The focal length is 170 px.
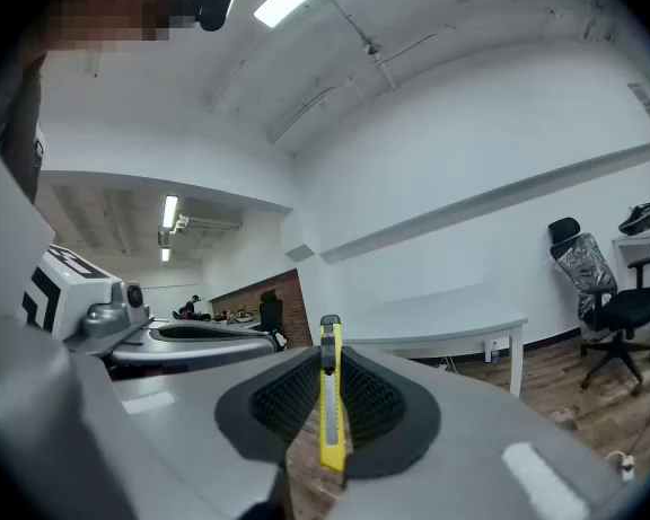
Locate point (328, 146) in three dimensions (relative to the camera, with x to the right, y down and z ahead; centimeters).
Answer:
(3.4, -150.5, 201.7)

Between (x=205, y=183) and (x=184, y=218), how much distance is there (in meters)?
2.250

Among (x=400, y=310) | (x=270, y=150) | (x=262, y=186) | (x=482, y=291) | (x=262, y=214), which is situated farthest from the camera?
(x=262, y=214)

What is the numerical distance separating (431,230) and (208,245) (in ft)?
20.008

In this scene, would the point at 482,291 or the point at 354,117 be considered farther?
the point at 354,117

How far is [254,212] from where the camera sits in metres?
3.293

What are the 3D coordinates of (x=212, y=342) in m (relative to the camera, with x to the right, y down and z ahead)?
(-0.072, 0.051, 0.091)

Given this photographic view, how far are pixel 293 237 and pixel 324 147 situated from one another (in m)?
1.290

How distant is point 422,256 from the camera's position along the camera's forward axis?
1.502m

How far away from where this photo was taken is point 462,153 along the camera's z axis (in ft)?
3.581

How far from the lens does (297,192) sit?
2308 mm

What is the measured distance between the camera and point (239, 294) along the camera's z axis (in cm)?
406.8

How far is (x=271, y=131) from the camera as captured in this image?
6.723 feet

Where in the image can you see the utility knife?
(330, 407)

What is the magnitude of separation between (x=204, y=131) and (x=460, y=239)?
284.8 cm

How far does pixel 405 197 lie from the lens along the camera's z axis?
57.20 inches

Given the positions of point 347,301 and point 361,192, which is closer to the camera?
point 361,192

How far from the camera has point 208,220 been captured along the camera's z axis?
3.193m
